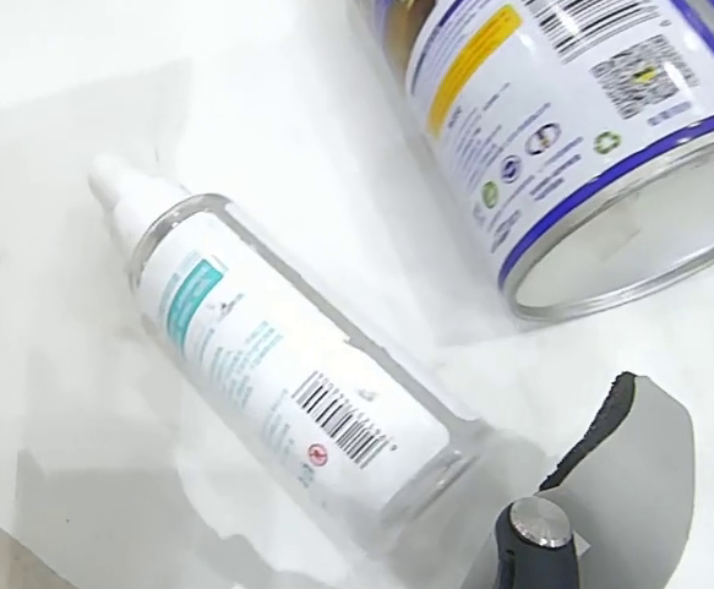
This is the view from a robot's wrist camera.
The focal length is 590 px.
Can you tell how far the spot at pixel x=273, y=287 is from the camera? Its depth is about 5.4 inches.
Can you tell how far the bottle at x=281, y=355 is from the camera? Its depth is about 5.0 inches.
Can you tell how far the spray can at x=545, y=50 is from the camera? Its depth is about 4.8 inches.
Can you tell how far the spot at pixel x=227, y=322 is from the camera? Its depth is about 5.2 inches.
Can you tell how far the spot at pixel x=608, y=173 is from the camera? Its depth is about 4.4 inches.
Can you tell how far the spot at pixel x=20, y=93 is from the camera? Its depth is about 9.0 inches.
